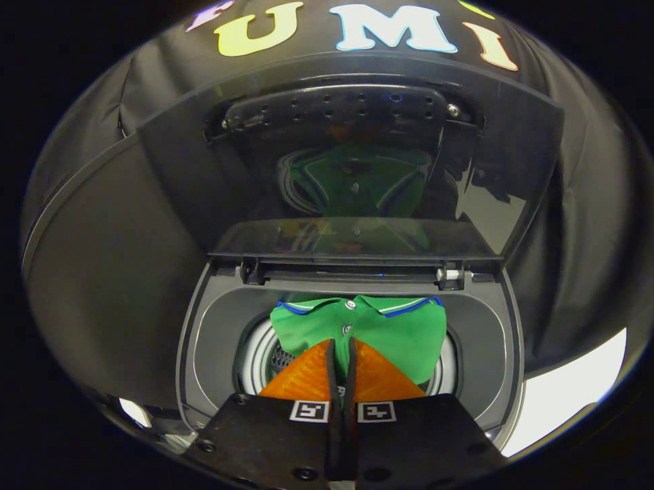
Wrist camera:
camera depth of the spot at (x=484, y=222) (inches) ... 6.5
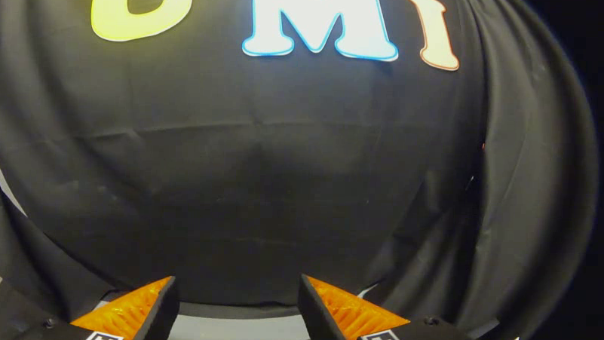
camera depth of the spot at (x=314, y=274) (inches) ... 32.5
